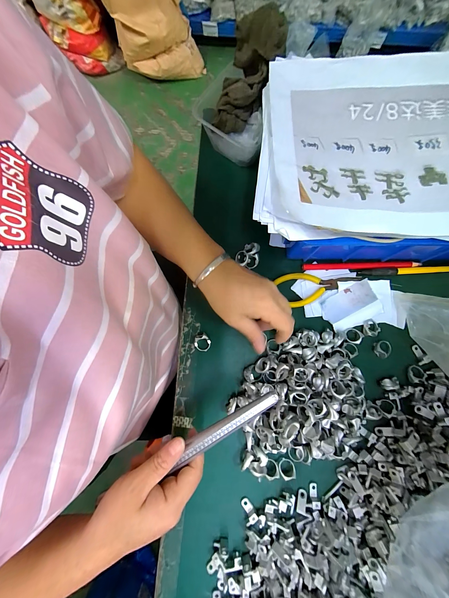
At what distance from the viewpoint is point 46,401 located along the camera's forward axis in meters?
0.16

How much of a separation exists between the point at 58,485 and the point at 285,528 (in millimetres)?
254

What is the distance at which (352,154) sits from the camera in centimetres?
23.4

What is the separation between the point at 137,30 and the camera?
1165mm

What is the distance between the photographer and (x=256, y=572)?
0.843 feet

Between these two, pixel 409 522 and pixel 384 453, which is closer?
pixel 409 522

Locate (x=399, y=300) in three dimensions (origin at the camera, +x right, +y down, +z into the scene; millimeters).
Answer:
(236, 2, 301)

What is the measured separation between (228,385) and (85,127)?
0.960 feet

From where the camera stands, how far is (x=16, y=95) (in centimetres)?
11.0

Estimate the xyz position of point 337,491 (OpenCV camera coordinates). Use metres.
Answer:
(0.139, 0.238, 0.275)

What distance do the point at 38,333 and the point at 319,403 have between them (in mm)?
287

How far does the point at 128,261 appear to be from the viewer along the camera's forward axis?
0.20 meters

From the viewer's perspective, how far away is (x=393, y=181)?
0.23m

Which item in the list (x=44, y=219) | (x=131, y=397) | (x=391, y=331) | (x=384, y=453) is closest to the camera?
(x=44, y=219)

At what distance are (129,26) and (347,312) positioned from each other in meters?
1.80

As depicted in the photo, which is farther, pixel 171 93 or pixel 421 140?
pixel 171 93

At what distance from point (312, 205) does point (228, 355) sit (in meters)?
0.20

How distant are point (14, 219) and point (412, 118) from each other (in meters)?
0.36

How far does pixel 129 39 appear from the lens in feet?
4.00

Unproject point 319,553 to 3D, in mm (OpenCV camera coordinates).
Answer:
(105, 280, 245)

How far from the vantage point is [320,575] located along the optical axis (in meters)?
0.24

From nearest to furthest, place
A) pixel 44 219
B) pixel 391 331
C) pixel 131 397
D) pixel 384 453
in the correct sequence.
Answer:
pixel 44 219 → pixel 131 397 → pixel 384 453 → pixel 391 331
